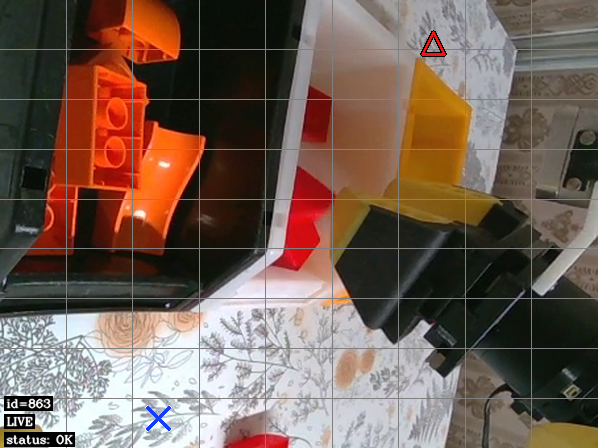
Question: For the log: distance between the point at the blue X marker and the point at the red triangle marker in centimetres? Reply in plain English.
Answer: The segment joining the point at the blue X marker and the point at the red triangle marker has a length of 45.0 cm.

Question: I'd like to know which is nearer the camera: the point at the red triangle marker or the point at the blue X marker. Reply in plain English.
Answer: Between the point at the red triangle marker and the point at the blue X marker, the lens is nearest to the point at the blue X marker.

